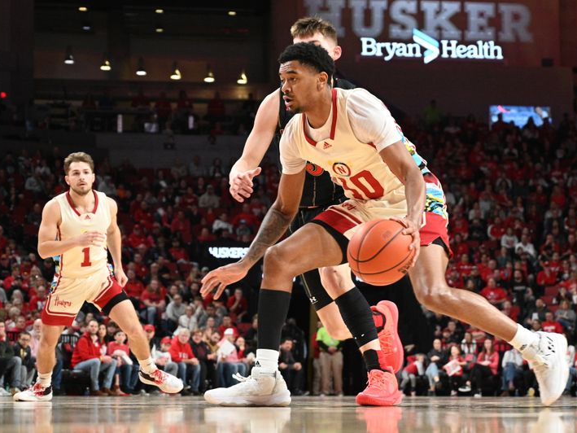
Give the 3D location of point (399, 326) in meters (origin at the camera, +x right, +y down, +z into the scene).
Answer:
(1.82, 1.82, 15.34)

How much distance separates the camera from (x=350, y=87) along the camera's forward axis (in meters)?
5.19

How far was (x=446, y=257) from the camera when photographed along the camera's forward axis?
4454 millimetres

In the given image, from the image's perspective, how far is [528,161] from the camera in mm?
21018

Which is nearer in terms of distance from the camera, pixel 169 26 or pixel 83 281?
pixel 83 281

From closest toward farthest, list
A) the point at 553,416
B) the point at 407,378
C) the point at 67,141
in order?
the point at 553,416 < the point at 407,378 < the point at 67,141

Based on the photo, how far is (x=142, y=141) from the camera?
23.0 m

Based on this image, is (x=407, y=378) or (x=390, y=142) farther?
(x=407, y=378)

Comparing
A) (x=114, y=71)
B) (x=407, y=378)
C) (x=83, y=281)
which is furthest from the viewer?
(x=114, y=71)

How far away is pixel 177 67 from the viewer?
28.6 meters

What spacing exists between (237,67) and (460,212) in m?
12.4

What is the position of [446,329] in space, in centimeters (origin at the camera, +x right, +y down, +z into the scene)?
(249, 178, 1467)

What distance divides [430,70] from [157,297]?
13293mm

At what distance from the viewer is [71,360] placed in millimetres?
12692

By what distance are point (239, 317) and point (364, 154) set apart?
35.9 ft

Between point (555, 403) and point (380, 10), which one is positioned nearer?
point (555, 403)

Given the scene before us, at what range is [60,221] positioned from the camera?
6.54 meters

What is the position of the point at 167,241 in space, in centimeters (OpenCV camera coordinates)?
(-224, 46, 1724)

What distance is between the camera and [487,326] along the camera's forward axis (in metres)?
4.32

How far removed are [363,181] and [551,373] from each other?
127 cm

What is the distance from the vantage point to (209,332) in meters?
13.8

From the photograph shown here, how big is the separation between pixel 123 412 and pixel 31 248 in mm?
13007

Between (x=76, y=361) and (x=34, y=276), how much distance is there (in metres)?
2.59
